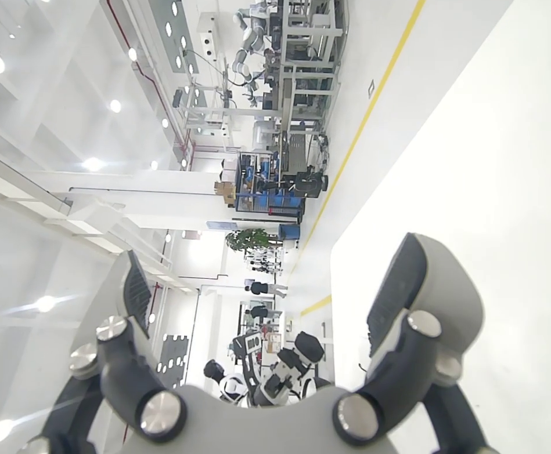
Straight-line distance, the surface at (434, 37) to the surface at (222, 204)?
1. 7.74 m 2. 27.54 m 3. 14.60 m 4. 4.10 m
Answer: 4. 4.10 m
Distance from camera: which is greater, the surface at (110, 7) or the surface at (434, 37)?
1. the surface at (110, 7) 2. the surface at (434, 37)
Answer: 1. the surface at (110, 7)
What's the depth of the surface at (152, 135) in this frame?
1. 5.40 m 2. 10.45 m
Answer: 1. 5.40 m
